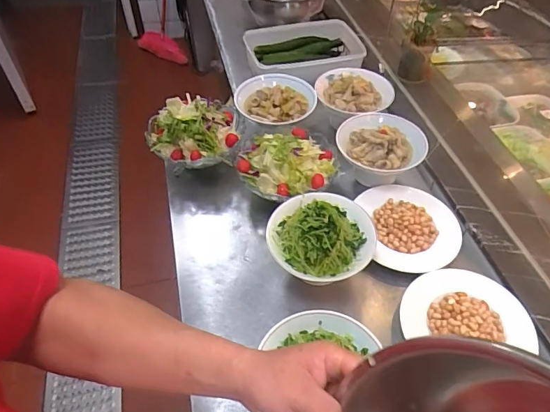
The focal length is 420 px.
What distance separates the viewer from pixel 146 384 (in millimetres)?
400

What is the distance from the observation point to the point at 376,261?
0.807 meters

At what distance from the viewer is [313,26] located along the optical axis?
1.410m

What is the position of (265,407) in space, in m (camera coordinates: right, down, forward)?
(-0.008, 0.169, 0.348)

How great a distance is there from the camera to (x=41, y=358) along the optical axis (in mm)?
405

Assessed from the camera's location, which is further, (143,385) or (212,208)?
(212,208)

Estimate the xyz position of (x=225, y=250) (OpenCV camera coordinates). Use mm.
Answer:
(-104, 94, 883)

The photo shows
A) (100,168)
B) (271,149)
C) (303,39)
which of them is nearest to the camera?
(271,149)

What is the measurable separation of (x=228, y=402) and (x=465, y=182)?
0.710m

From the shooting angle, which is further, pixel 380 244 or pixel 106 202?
pixel 106 202

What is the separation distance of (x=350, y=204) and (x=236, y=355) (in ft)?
1.604

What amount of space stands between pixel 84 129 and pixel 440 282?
241.5cm

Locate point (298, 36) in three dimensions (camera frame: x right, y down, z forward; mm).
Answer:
(77, -550, 1399)

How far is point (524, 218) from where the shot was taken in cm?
89.7

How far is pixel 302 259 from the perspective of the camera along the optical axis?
2.434 feet

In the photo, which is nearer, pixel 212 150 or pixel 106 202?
pixel 212 150

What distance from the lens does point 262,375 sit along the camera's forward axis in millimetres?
357

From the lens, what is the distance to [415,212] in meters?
0.877

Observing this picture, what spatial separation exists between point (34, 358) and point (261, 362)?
0.723 ft

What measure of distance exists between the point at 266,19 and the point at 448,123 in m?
0.739

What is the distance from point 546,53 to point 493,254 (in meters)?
1.386

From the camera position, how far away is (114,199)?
210.0cm

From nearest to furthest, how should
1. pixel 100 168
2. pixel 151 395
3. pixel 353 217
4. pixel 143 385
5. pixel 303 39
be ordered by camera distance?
pixel 143 385 → pixel 353 217 → pixel 151 395 → pixel 303 39 → pixel 100 168
